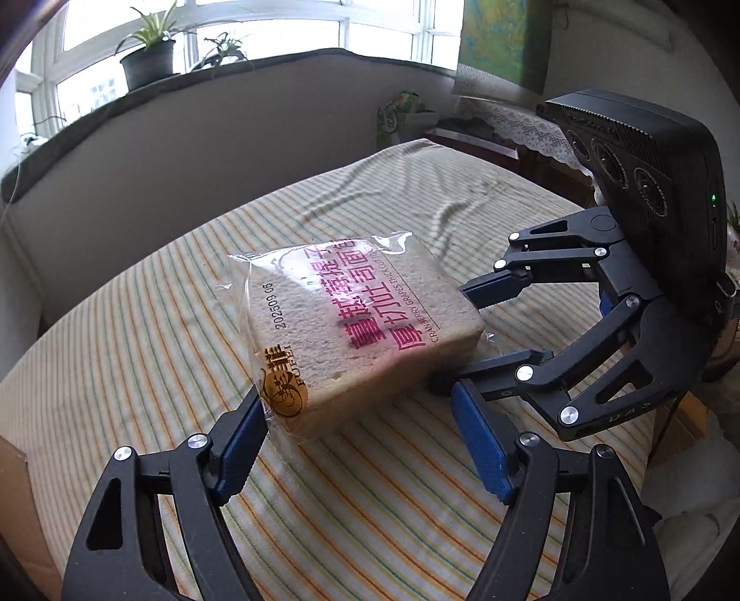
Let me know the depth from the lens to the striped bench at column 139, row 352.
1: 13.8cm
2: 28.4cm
1: 13.8cm
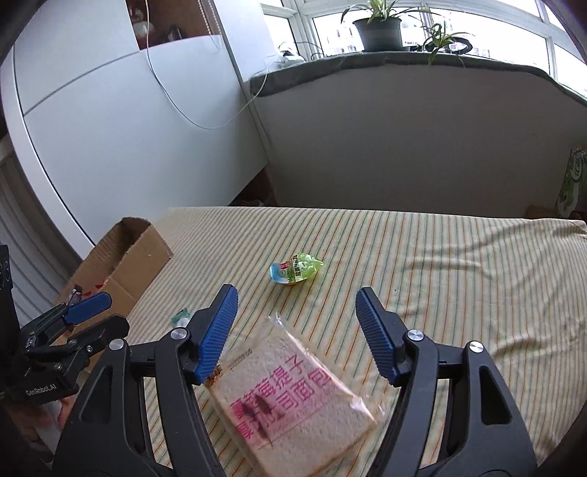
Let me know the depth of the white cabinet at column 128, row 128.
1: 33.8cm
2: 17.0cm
1: 33.8cm
